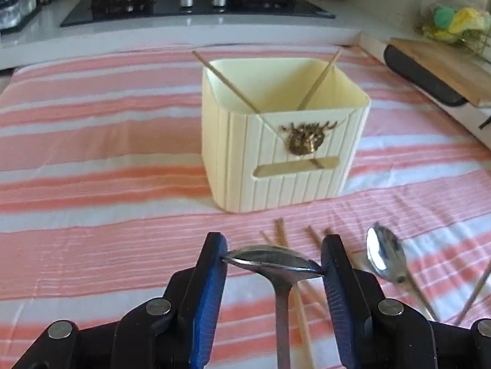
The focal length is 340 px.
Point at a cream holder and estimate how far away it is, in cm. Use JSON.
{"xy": [283, 146], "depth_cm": 31.7}
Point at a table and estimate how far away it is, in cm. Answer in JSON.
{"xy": [57, 179], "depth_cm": 34.9}
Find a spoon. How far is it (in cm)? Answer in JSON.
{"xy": [277, 277], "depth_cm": 11.4}
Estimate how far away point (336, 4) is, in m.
1.126
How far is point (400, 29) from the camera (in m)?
0.953
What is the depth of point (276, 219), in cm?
35.5
